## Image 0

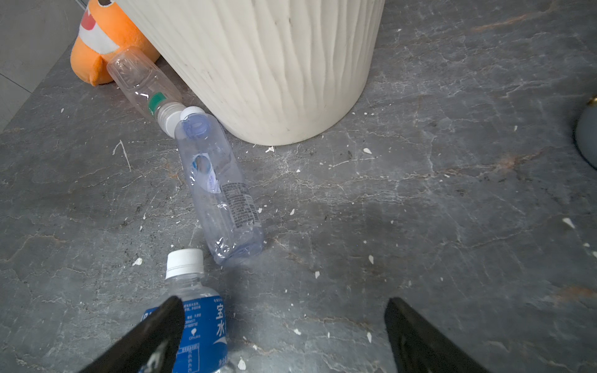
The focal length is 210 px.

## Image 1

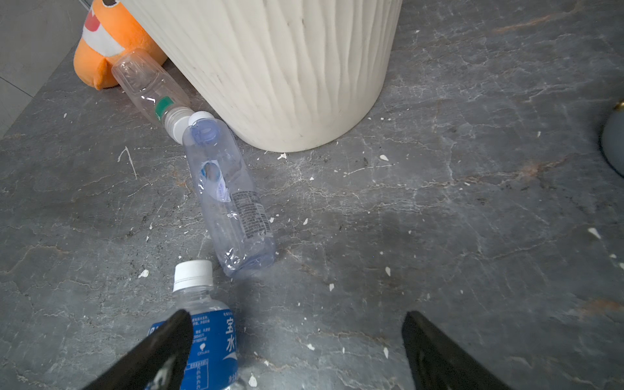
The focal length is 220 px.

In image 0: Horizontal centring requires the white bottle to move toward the right.
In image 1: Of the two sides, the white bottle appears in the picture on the left.
